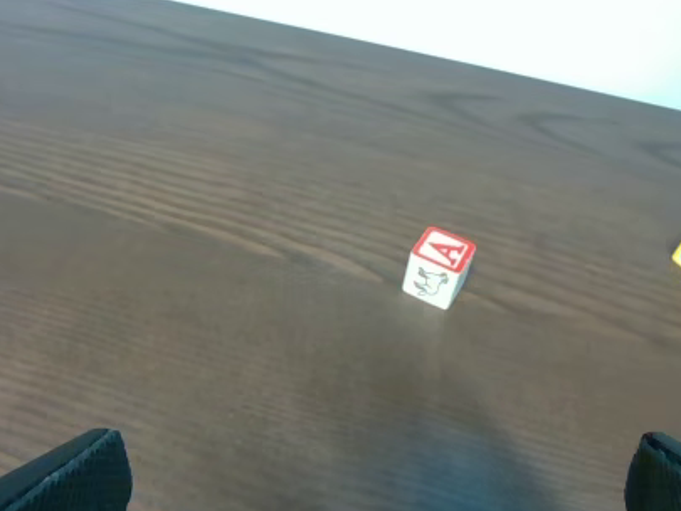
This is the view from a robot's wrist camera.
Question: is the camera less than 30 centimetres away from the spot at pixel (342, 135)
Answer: no

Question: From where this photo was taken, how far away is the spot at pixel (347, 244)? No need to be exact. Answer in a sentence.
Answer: The camera is 35 centimetres from the spot at pixel (347, 244).

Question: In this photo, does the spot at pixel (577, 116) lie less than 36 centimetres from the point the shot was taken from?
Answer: no

